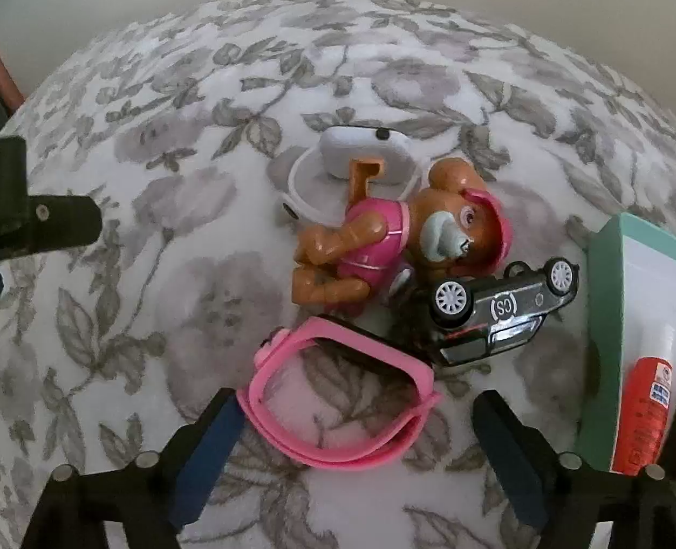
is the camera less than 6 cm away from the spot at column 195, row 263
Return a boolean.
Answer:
false
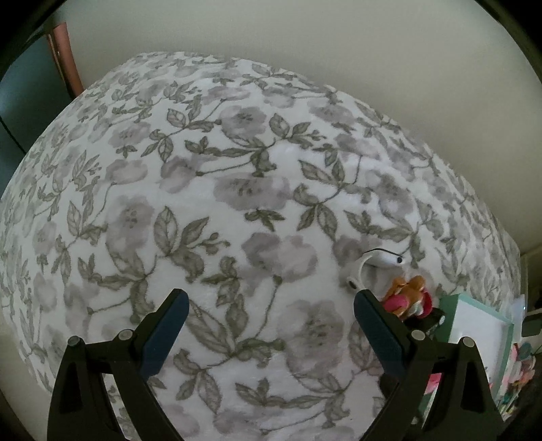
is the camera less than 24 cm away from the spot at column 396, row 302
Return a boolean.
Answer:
true
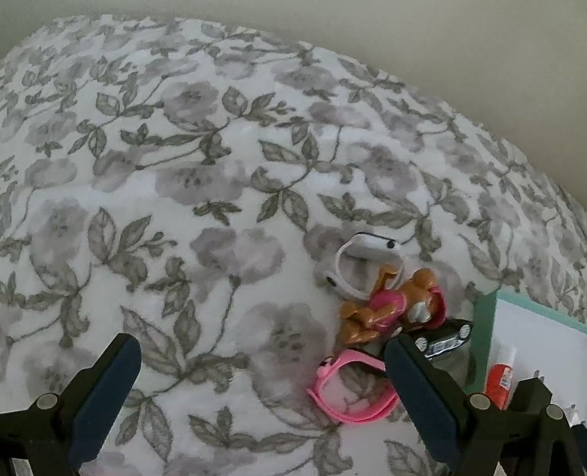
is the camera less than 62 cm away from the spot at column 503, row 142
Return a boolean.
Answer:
true
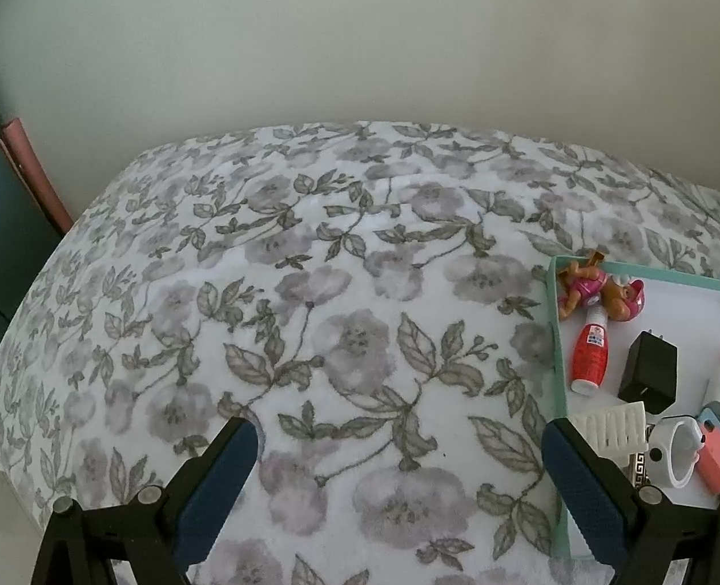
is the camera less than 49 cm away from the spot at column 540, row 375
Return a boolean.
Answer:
true
